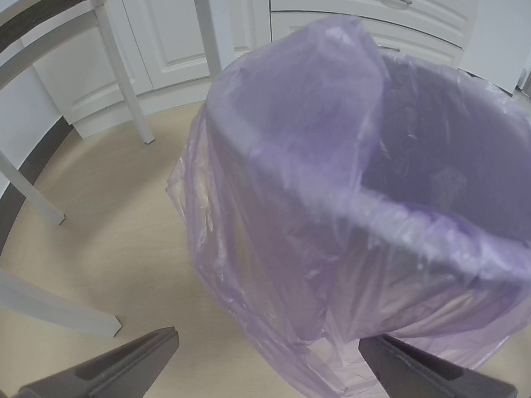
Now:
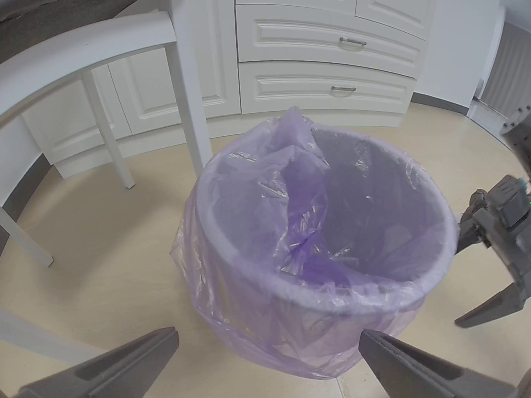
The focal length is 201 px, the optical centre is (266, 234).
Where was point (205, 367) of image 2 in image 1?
[213, 341]
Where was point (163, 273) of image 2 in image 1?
[176, 230]
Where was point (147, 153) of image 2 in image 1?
[170, 109]
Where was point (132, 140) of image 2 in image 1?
[154, 95]
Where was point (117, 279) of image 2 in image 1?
[126, 236]
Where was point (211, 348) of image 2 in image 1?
[223, 320]
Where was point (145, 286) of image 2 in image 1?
[155, 244]
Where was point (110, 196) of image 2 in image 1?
[127, 152]
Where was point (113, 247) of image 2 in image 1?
[126, 203]
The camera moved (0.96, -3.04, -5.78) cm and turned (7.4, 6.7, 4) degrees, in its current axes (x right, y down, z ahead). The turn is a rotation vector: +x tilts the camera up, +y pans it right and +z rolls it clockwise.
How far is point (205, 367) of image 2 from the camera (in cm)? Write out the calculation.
In image 1: (213, 341)
Lens distortion: too large to triangulate
Depth ≈ 27.0 cm
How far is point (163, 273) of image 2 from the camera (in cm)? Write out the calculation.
In image 1: (176, 230)
Lens distortion: too large to triangulate
Depth ≈ 37.0 cm
